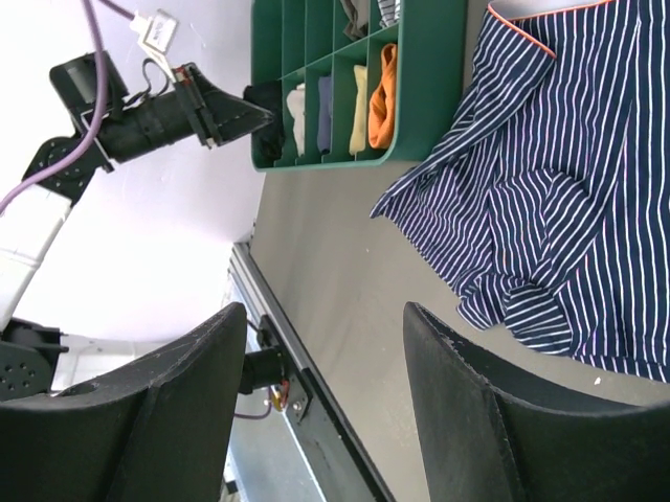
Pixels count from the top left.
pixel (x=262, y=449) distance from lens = 0.837 metres
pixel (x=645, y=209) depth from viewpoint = 0.254 metres
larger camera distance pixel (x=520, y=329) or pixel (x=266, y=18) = pixel (x=266, y=18)
